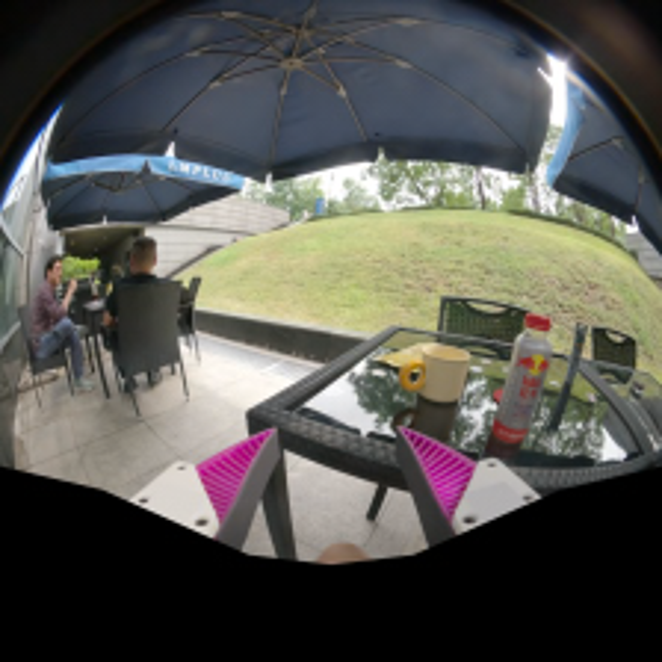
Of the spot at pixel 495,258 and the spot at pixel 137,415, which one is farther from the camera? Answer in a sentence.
That's the spot at pixel 495,258.
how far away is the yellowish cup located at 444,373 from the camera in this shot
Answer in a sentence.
It's about 39 centimeters away.
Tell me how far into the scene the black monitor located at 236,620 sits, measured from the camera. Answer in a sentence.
I don't see a black monitor.
